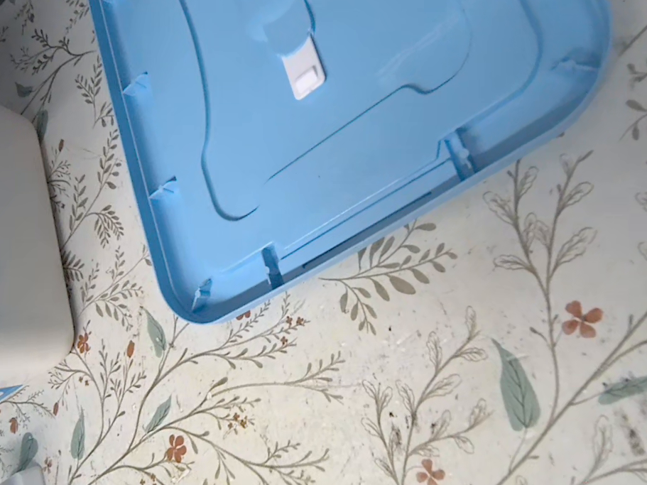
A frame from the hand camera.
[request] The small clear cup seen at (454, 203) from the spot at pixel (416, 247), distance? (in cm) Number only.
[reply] no small clear cup in this image
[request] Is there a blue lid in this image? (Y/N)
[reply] Y
